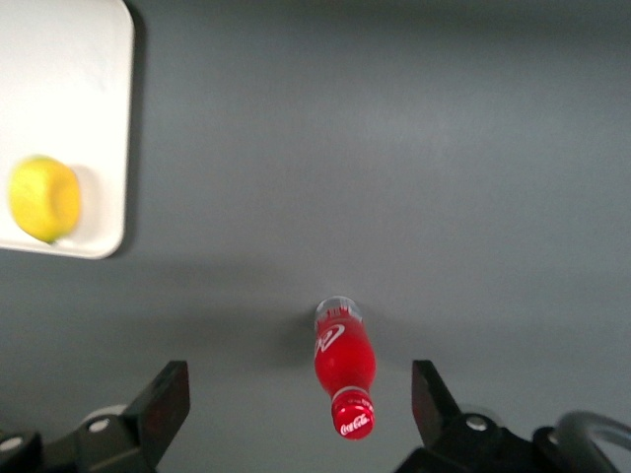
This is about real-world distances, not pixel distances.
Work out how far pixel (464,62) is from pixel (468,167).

About 10.7 cm

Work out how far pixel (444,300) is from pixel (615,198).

About 21.9 cm

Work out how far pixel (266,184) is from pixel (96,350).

About 26.9 cm

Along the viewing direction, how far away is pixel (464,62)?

About 39.0 cm

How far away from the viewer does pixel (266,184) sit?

About 40.2 cm

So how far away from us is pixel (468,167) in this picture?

About 40.6 cm

